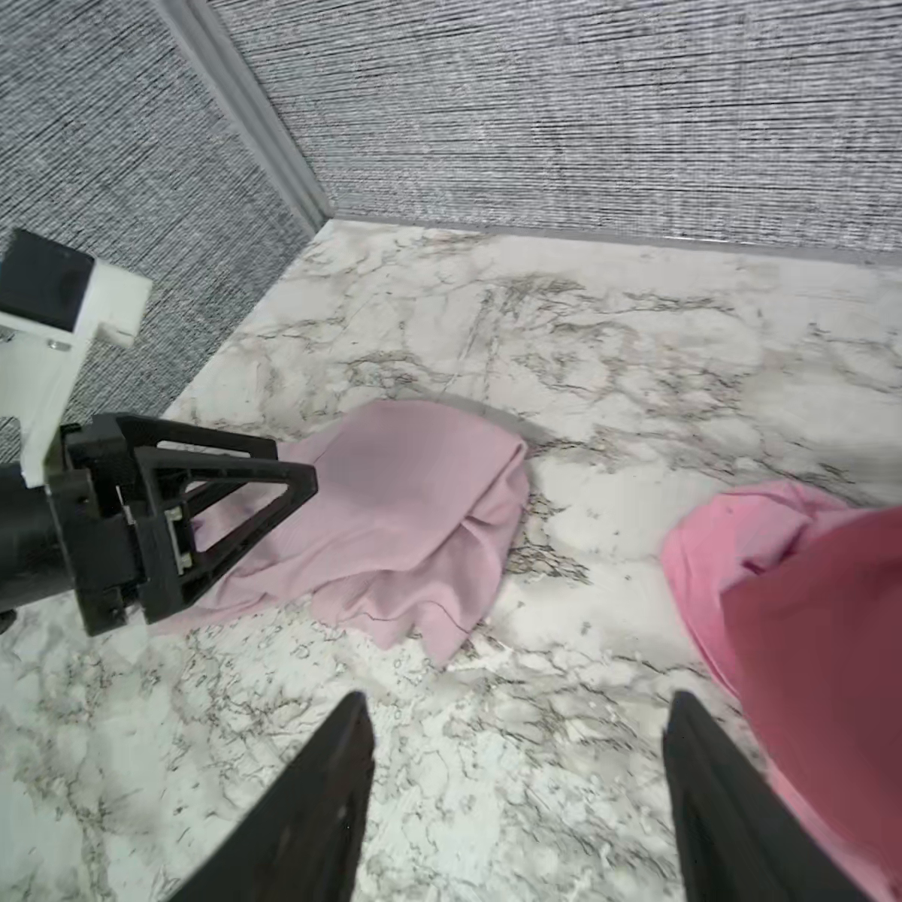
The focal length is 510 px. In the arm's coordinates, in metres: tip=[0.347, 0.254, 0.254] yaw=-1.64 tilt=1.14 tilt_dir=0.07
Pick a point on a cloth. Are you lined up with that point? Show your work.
Cloth: at (400, 537)
Spot straight below the gripper: (643, 802)
Error right in the picture ≈ -0.161 m
Error up in the picture ≈ 0.164 m
Picture right, in the arm's axes = (cos(yaw), sin(yaw)) = (cos(-1.64), sin(-1.64)) = (-0.069, -0.998)
Picture up, in the arm's axes = (-sin(yaw), cos(yaw)) = (0.998, -0.069)
Move = error right * picture right + error up * picture up = -0.161 * (-0.069, -0.998) + 0.164 * (0.998, -0.069) = (0.175, 0.149) m
Target = tip + move = (0.347, 0.254) + (0.175, 0.149) = (0.522, 0.403) m
Length of the move = sqrt(0.175^2 + 0.149^2) = 0.230 m
Lined up (within 0.02 m)? 0.230 >= 0.02, so no
